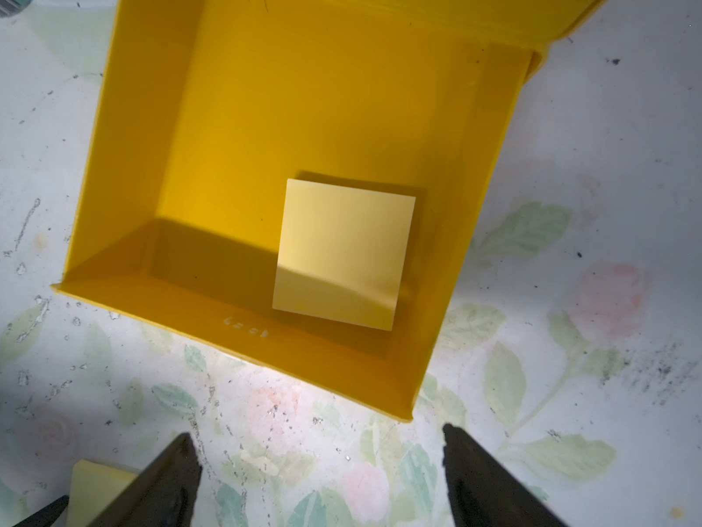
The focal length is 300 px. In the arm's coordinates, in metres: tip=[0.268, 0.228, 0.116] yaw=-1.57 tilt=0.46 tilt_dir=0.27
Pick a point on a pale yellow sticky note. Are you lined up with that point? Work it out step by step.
Pale yellow sticky note: at (345, 227)
Going straight down, the gripper lands at: (341, 353)
Error right in the image ≈ 0.002 m
Error up in the image ≈ 0.075 m
Image right, in the arm's axes = (cos(yaw), sin(yaw)) = (cos(-1.57), sin(-1.57)) = (0.001, -1.000)
Image up, in the arm's axes = (-sin(yaw), cos(yaw)) = (1.000, 0.001)
Move = error right × image right + error up × image up = 0.002 × (0.001, -1.000) + 0.075 × (1.000, 0.001) = (0.075, -0.002) m
Goal = tip + move = (0.268, 0.228) + (0.075, -0.002) = (0.343, 0.226) m
Distance to move = √(0.075² + (-0.002)²) = 0.075 m
Lined up (within 0.02 m)? 0.075 ≥ 0.02, so no
